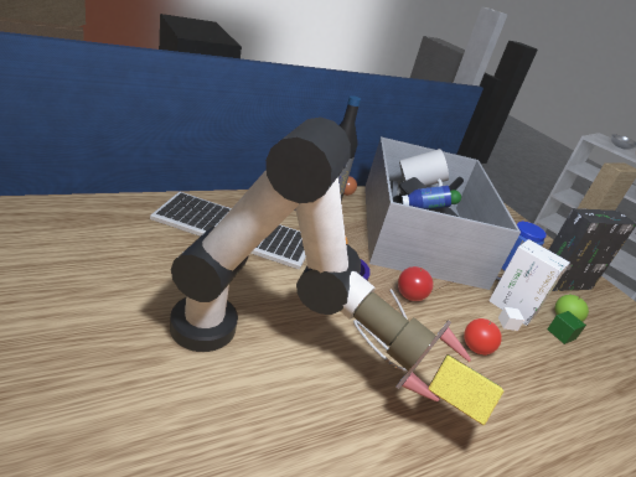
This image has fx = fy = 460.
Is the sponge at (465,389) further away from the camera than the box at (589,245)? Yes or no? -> no
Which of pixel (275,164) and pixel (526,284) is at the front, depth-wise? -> pixel (275,164)
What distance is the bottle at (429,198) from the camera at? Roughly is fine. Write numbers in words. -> one hundred eight centimetres
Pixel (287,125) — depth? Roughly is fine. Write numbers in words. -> one hundred thirty-eight centimetres
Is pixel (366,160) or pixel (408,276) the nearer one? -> pixel (408,276)
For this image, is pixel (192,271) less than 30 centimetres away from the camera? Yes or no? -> no
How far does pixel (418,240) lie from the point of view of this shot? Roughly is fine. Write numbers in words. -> one hundred four centimetres
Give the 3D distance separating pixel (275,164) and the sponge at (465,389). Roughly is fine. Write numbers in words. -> forty-three centimetres
